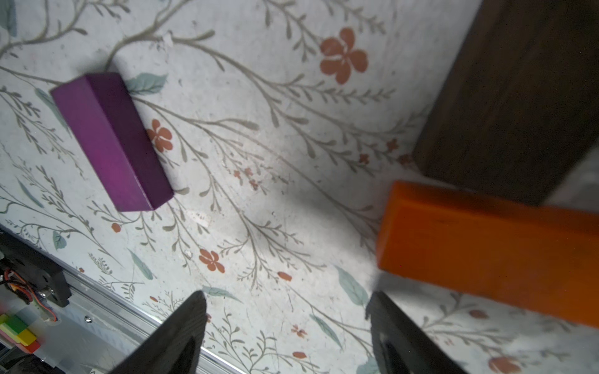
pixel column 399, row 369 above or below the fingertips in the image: below
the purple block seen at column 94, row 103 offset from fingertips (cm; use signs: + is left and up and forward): 8.1, 7.7, 2.8
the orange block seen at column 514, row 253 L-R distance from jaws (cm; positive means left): -6.6
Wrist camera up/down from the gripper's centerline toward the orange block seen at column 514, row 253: up
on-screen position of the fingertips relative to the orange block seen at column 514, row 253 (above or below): below
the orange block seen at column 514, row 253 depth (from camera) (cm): 6.2
